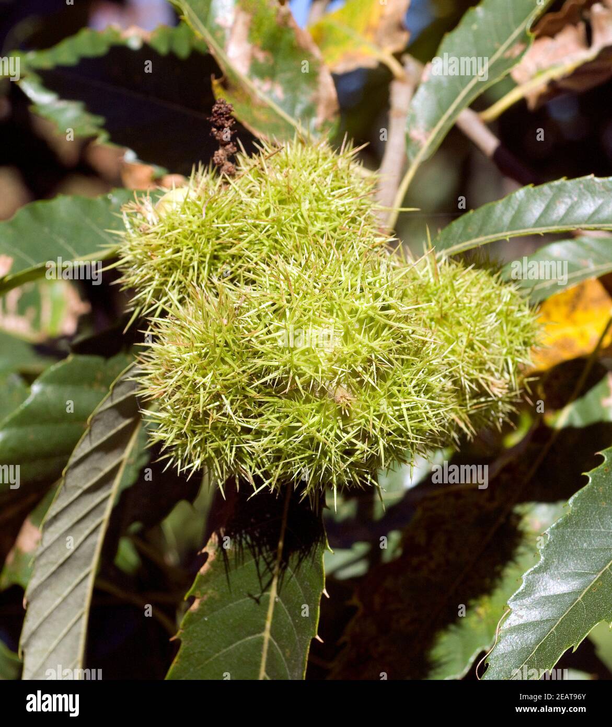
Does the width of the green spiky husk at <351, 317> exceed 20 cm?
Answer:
Nope.
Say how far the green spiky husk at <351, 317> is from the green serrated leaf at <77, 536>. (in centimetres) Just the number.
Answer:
10.7
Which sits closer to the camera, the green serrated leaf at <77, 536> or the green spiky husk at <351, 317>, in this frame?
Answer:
green spiky husk
